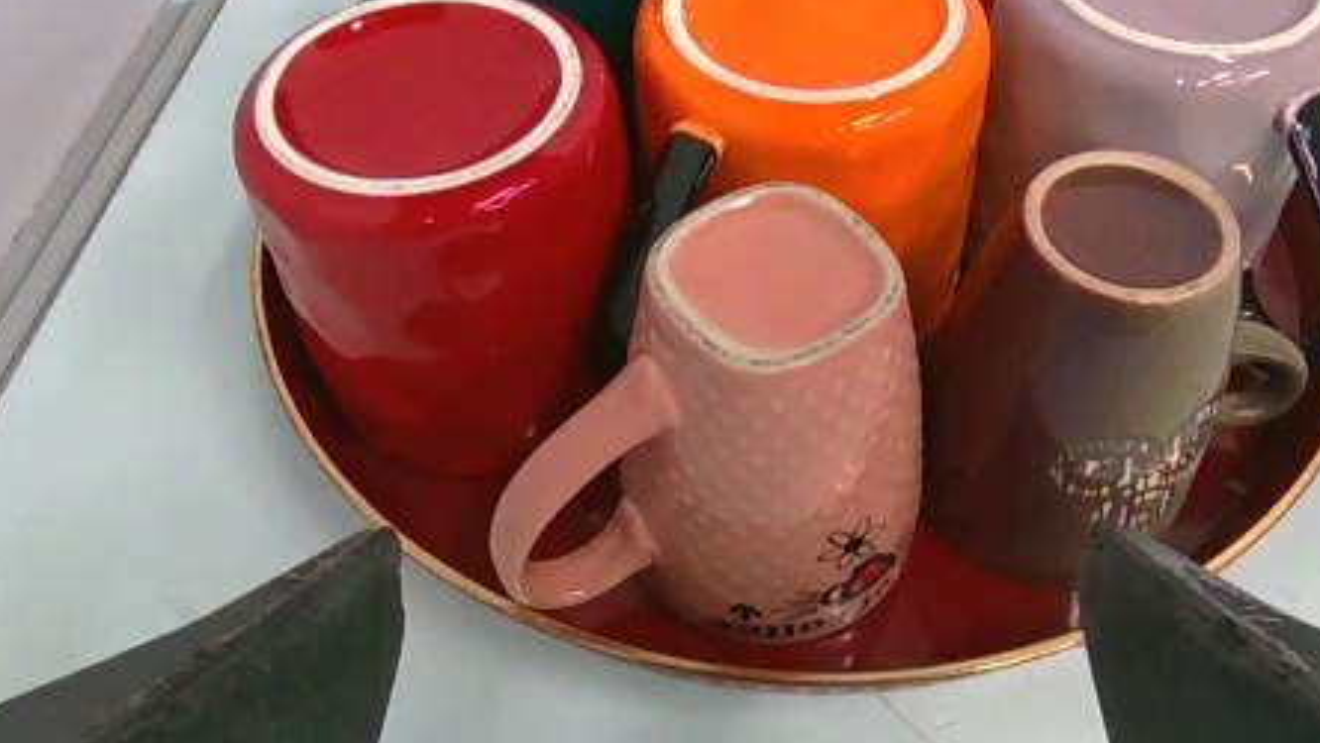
[request] Along its longest axis, how long is the brown mug at (1092, 340), in metres?
[reply] 0.094
[request] I'd like to know the width of the brown mug at (1092, 340). (Unit: metres)
[reply] 0.066
[request] Distance from camera: which is greater, the black handle at (691, 159) or the brown mug at (1092, 340)?
[reply] black handle
[request] Please tell me the depth of the orange mug at (816, 54) as seen from the camera. (Unit: metres)
[reply] 0.257
